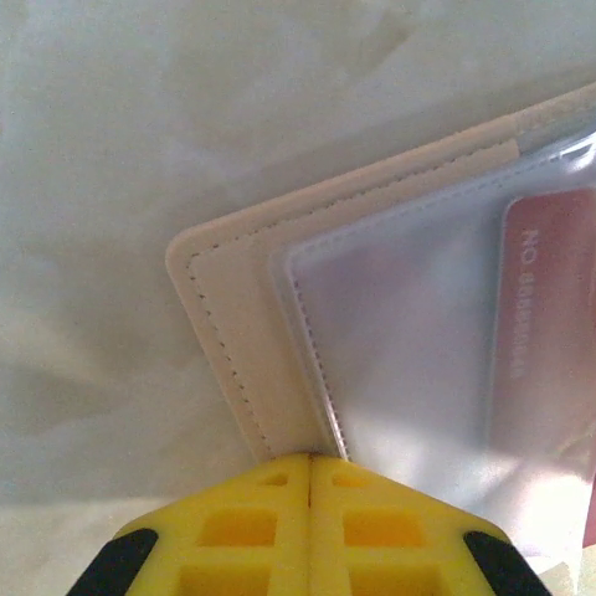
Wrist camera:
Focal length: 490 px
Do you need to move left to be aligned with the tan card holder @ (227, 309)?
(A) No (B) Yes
B
